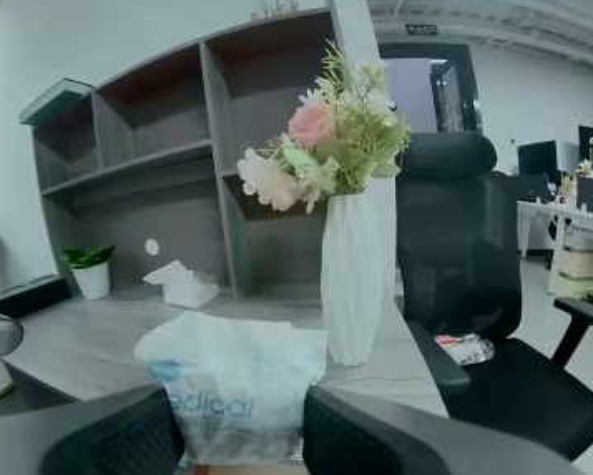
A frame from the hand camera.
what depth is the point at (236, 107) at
approximately 54.0 centimetres
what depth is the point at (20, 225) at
approximately 71.0 centimetres
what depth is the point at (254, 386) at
approximately 7.5 centimetres
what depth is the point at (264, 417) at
approximately 7.5 centimetres
